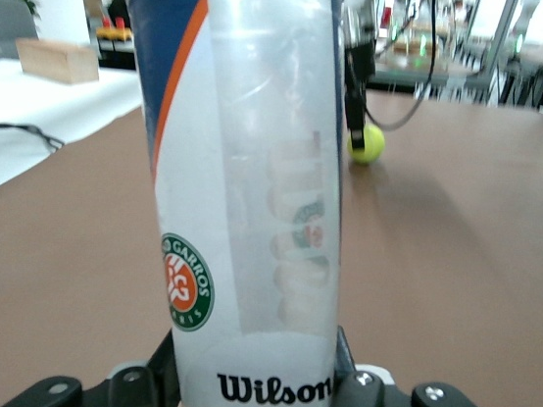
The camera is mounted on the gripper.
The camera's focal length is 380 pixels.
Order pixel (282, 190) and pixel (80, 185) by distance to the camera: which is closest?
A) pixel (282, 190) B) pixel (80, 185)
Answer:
A) pixel (282, 190)
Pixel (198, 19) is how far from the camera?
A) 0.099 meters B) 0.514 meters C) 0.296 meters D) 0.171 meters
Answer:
A) 0.099 meters
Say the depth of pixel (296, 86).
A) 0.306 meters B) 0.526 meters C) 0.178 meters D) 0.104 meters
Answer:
D) 0.104 meters
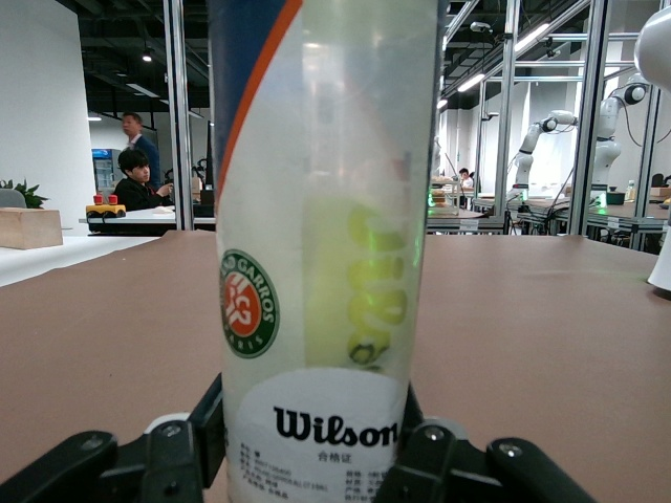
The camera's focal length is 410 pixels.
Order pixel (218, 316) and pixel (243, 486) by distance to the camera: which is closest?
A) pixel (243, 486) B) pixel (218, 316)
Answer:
A) pixel (243, 486)
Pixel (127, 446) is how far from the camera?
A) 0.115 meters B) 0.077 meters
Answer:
A) 0.115 meters
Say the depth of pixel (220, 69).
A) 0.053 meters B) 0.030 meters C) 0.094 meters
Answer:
C) 0.094 meters
